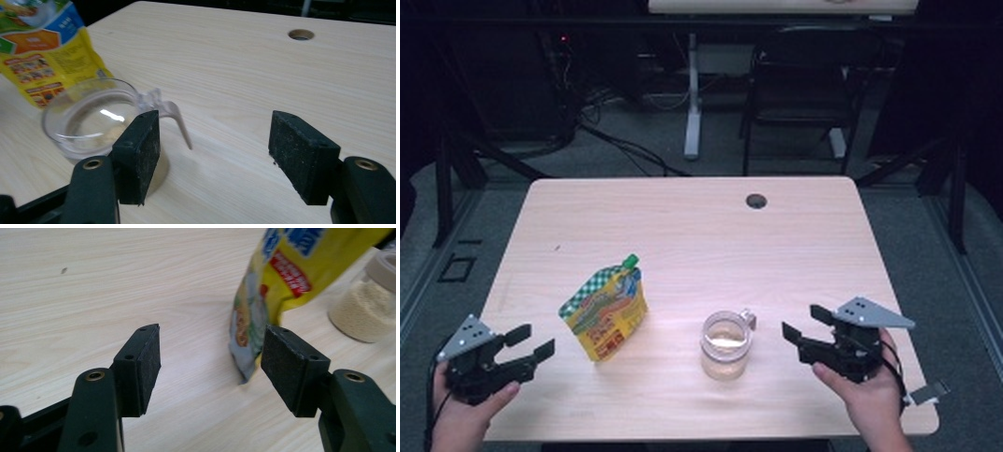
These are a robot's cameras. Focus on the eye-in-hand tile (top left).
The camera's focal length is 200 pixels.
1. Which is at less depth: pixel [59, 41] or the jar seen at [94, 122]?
The closer one is the jar seen at [94, 122].
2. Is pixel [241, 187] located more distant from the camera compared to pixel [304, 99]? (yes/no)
No
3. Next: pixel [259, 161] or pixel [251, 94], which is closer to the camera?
Pixel [259, 161] is nearer.
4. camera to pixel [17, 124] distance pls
32.4 cm from the camera.
